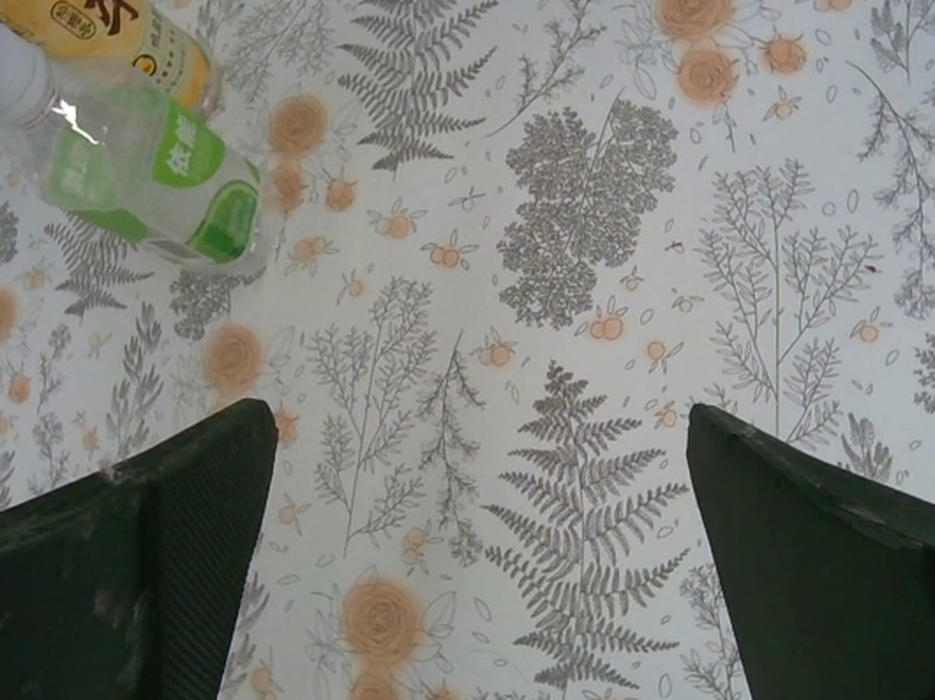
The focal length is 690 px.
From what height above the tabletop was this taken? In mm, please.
355 mm
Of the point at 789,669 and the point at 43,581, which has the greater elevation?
The point at 43,581
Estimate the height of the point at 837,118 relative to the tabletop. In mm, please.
0 mm
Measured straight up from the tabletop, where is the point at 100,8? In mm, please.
99 mm
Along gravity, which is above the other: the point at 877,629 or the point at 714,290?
The point at 877,629
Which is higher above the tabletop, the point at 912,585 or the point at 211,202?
The point at 912,585
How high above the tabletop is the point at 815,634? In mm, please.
242 mm
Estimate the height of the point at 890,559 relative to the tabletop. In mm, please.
261 mm
